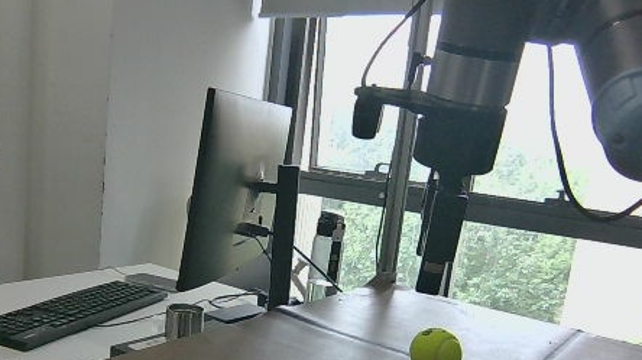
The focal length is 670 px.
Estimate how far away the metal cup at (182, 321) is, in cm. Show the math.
True size ≈ 5.6 cm
Edges: (165, 321), (203, 321)
Apparent size = 203 - 165 = 38 px
Depth = focal length × true size / apparent size = 670 × 5.6 / 38 = 98.7 cm
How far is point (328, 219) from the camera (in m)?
1.43
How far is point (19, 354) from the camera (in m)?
1.08
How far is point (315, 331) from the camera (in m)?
1.03
